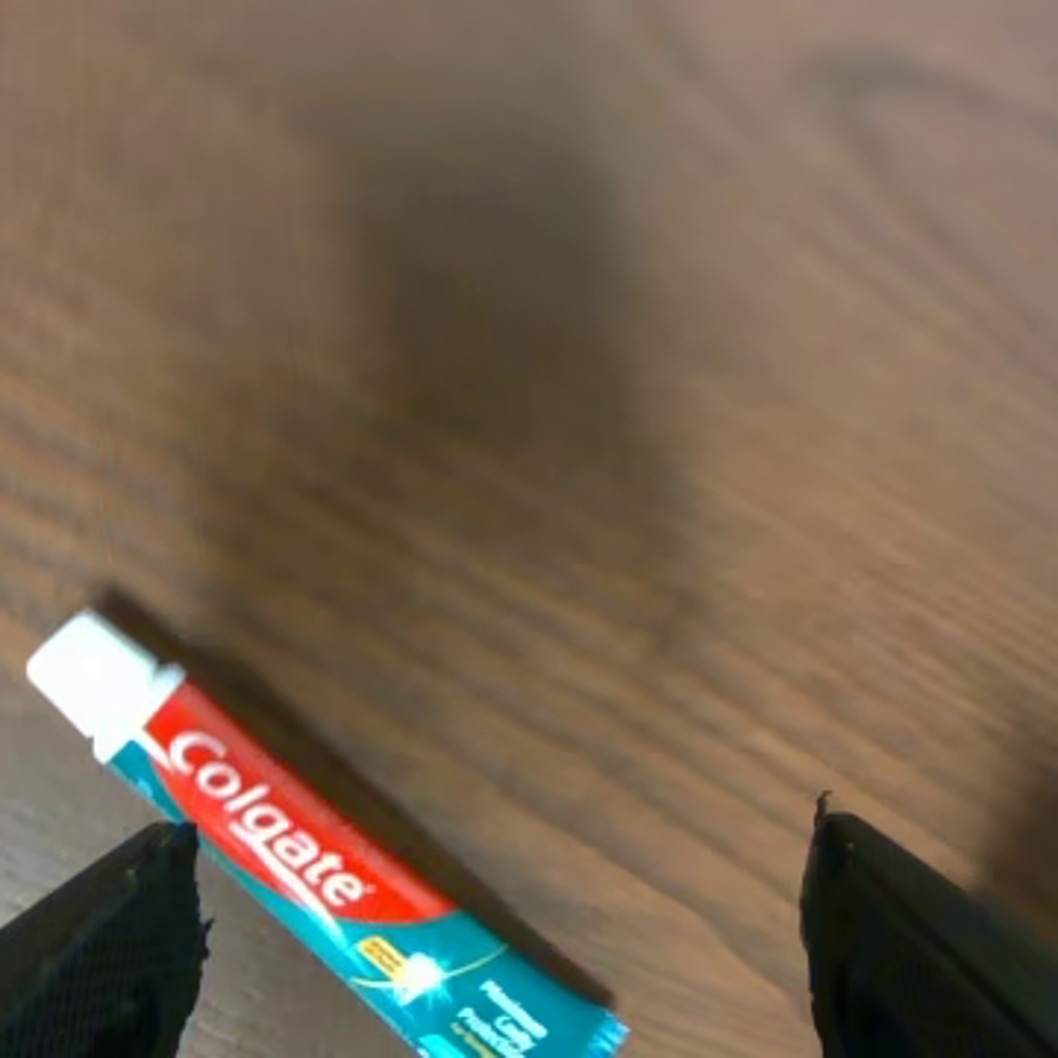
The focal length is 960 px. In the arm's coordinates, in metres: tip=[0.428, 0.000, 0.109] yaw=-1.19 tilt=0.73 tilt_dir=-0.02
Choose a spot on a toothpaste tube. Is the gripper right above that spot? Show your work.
Toothpaste tube: at (318, 853)
Where the gripper would land: (312, 801)
Gap right in the picture ≈ 0.001 m
Gap up in the picture ≈ -0.010 m
Picture right, in the arm's axes = (cos(yaw), sin(yaw)) = (cos(-1.19), sin(-1.19)) = (0.372, -0.928)
Picture up, in the arm's axes = (-sin(yaw), cos(yaw)) = (0.928, 0.372)
Move = gap right * picture right + gap up * picture up = 0.001 * (0.372, -0.928) + (-0.010) * (0.928, 0.372) = (-0.009, -0.005) m
Target = tip + move = (0.428, 0.000) + (-0.009, -0.005) = (0.419, -0.005) m
Distance to move = sqrt((-0.009)^2 + (-0.005)^2) = 0.010 m
Lined up (within 0.02 m)? 0.010 < 0.02, so yes
